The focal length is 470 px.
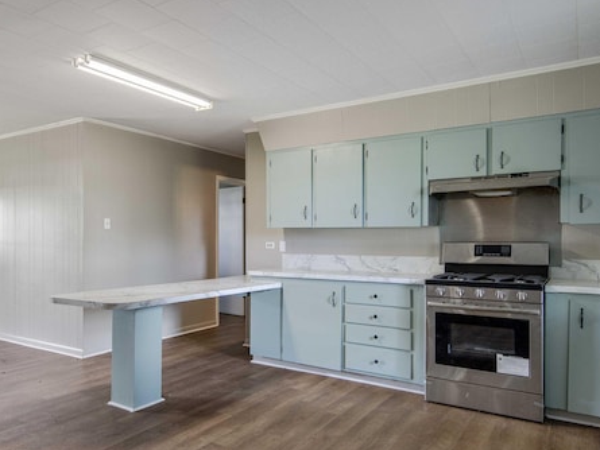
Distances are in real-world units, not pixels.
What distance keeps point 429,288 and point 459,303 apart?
0.76ft

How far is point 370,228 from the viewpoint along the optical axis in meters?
4.43

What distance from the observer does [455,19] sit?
8.86ft

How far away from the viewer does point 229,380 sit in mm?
3953

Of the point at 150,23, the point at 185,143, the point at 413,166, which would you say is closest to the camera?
the point at 150,23

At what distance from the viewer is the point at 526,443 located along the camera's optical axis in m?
2.85

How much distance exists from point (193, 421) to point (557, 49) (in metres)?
3.39

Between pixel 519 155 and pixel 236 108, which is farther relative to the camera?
pixel 236 108

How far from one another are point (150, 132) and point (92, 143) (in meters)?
0.76

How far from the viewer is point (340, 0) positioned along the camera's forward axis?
97.0 inches

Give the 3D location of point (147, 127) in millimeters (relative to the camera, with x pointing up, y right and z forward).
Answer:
(1085, -1699, 5150)

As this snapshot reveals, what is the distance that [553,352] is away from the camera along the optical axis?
10.5 ft

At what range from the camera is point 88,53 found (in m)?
3.03

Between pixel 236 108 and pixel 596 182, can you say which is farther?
pixel 236 108

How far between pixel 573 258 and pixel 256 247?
9.74 feet

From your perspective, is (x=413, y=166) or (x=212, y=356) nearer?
(x=413, y=166)

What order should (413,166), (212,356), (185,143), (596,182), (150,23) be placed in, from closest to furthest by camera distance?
(150,23), (596,182), (413,166), (212,356), (185,143)

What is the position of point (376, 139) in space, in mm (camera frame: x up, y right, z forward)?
(750, 667, 4180)

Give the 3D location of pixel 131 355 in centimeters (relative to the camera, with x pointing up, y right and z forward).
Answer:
(-91, -118, 320)

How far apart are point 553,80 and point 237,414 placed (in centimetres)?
325

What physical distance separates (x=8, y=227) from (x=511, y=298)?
5.34m

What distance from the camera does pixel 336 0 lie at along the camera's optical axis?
2463mm

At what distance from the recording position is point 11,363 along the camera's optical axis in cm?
439
